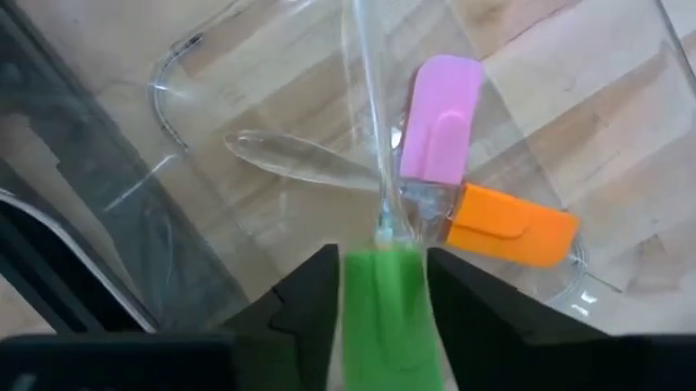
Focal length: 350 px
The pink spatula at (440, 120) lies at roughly 6.7 in from the camera.
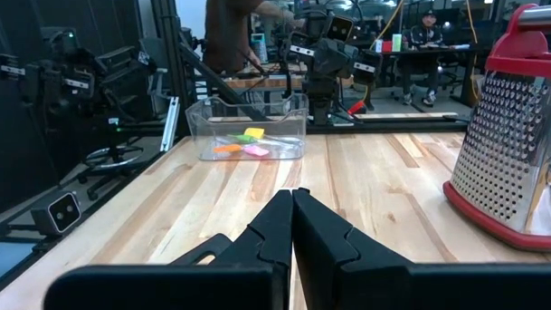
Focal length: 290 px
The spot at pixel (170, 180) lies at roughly 21.6 in from the camera.
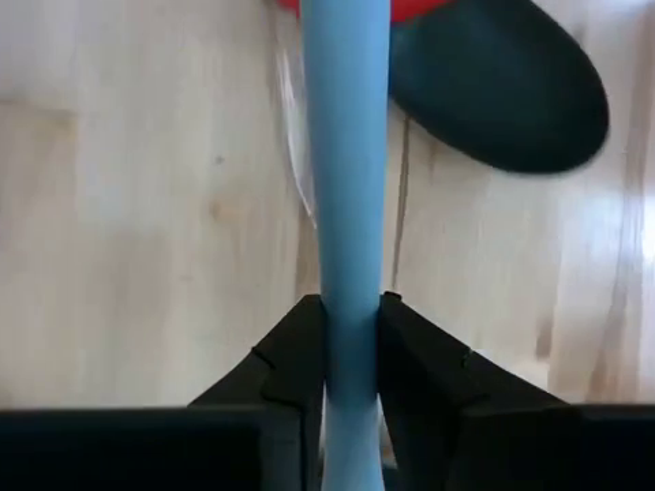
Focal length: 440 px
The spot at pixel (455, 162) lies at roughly 8.0 in from the camera.
